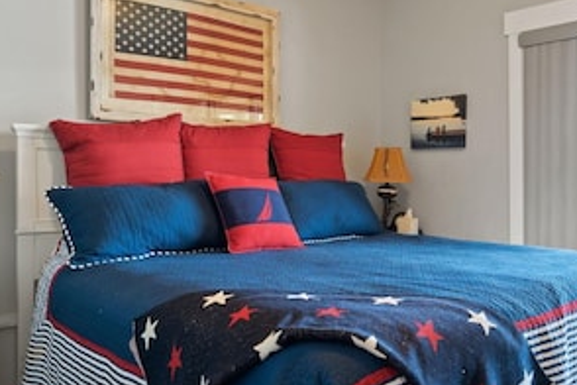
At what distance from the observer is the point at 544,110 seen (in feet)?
11.5

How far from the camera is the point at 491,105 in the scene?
12.4 feet

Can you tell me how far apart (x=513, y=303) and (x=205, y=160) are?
194cm

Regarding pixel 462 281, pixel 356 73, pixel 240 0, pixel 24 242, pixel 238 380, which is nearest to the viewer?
pixel 238 380

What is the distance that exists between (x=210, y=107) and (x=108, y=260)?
1.46 meters

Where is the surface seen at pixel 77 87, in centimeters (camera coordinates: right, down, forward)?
(-105, -53, 315)

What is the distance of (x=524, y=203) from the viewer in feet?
11.9

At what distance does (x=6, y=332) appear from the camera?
9.52 ft

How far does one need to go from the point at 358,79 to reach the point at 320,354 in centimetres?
344

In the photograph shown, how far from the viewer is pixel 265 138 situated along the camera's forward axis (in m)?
3.46

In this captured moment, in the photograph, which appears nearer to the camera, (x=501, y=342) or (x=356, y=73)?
(x=501, y=342)

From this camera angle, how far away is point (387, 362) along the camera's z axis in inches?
48.1

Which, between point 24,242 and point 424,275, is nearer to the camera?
point 424,275

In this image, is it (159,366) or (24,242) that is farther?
(24,242)

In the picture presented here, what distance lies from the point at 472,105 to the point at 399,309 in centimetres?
274

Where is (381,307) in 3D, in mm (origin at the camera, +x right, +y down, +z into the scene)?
(237, 287, 1482)

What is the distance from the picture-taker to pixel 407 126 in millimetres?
4331

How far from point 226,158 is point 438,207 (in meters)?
1.66

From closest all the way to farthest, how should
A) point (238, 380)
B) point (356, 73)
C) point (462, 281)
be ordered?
point (238, 380) → point (462, 281) → point (356, 73)

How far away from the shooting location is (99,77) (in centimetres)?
317

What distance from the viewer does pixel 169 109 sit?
135 inches

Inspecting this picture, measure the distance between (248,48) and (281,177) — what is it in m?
0.86

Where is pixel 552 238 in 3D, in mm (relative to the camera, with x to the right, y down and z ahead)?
(1595, 278, 3486)
